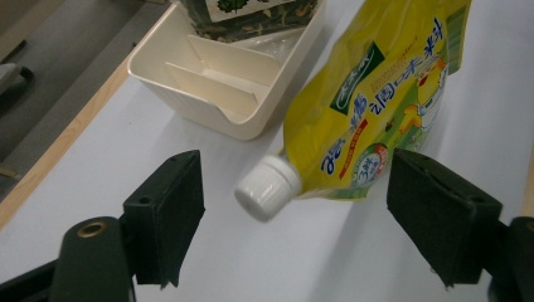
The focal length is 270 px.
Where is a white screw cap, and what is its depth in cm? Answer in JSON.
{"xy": [268, 188], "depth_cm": 10.4}
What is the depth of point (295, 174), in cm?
11.0
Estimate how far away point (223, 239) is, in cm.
27.7
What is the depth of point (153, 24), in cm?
150.2
